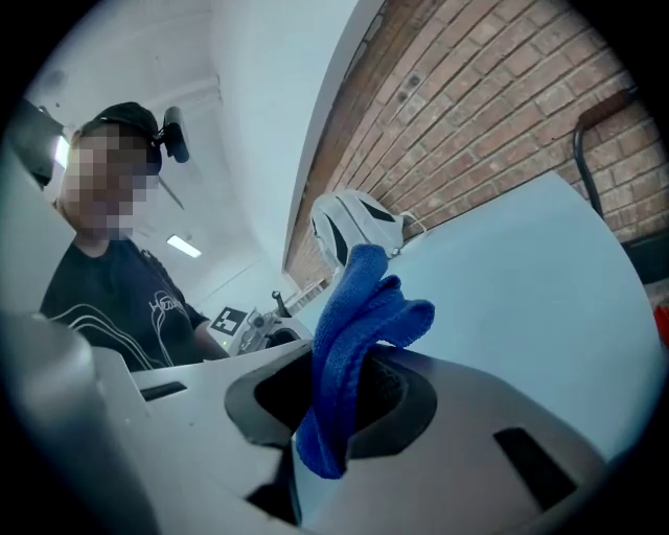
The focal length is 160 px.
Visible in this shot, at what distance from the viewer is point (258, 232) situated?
116.85 inches

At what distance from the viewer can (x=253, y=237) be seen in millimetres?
3870

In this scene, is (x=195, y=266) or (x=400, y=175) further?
(x=195, y=266)

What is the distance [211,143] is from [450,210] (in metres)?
2.681

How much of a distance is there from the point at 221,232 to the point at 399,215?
4.150 meters

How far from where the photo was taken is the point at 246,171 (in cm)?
150.3

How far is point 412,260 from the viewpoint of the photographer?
466mm

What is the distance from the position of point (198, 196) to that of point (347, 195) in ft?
9.503

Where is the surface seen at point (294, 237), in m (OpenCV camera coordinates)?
(-0.528, -0.353, 2.015)

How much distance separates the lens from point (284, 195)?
1.162 meters

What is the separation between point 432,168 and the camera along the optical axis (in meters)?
0.456

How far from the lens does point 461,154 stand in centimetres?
35.4

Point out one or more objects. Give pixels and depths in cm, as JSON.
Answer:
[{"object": "cloth", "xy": [355, 335], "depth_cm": 8.3}]

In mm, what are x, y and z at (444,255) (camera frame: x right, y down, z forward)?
(270, -23, 343)

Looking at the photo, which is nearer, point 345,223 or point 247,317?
point 247,317

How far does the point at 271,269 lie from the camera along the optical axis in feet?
12.976

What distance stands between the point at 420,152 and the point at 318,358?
660 mm

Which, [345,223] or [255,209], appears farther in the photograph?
[255,209]
